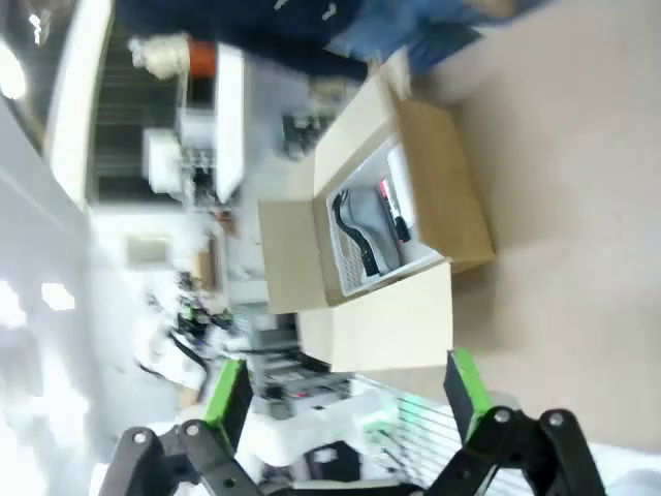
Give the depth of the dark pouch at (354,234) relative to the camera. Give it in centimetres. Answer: 67.1 centimetres
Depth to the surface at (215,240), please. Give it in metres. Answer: 2.335 metres
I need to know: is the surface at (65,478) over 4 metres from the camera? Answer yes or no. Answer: no
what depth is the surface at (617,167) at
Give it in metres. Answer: 0.327 metres
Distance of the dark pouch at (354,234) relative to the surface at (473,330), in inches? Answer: 10.5 inches
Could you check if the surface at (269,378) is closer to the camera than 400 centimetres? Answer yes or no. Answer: yes
